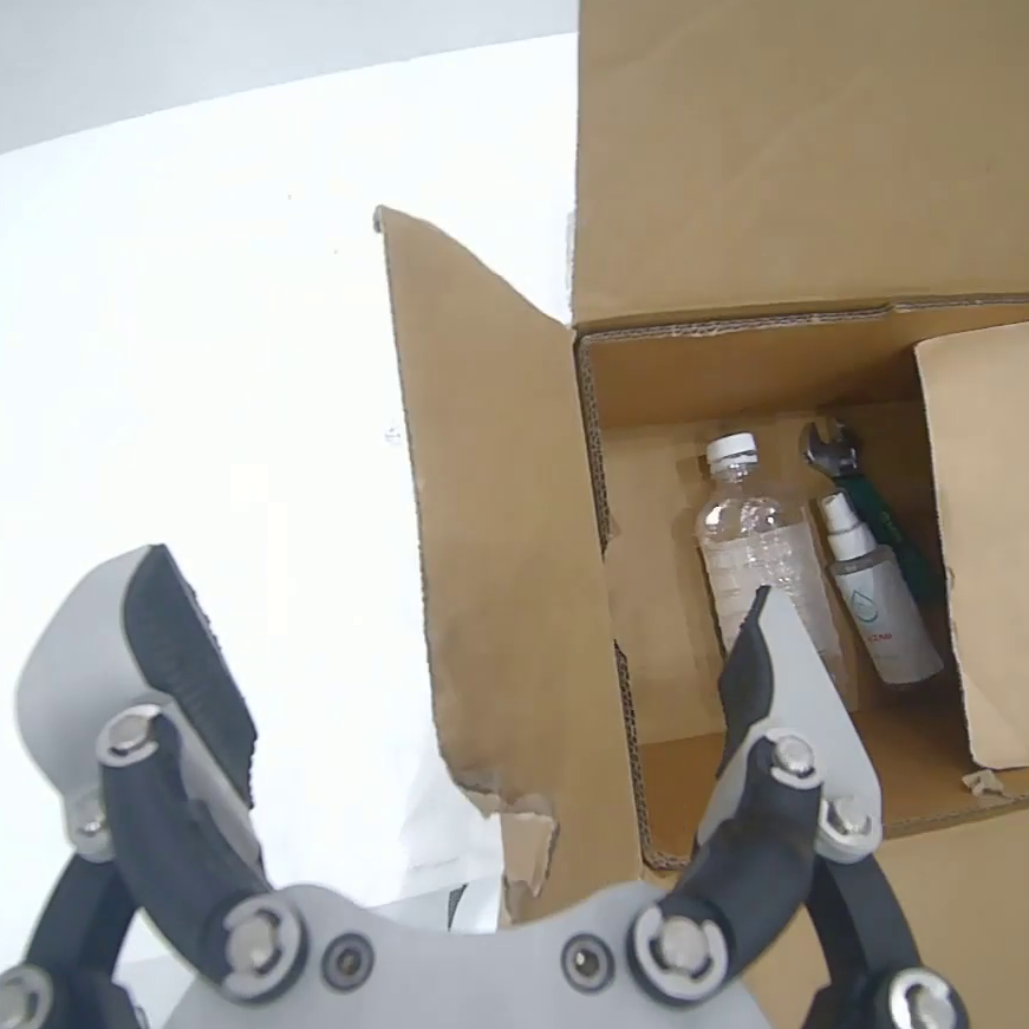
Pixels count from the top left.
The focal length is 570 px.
Say the depth of the white bottle at (865,570). [cm]
Approximately 36.1 cm

I'm wondering whether the white bottle at (865,570) is less wide than 2 cm.
No

Sanity check: how long is the white bottle at (865,570) really (cm)?
Approximately 13.5 cm

In this picture, how far from the camera is the box (cm)?
Approximately 22.7 cm

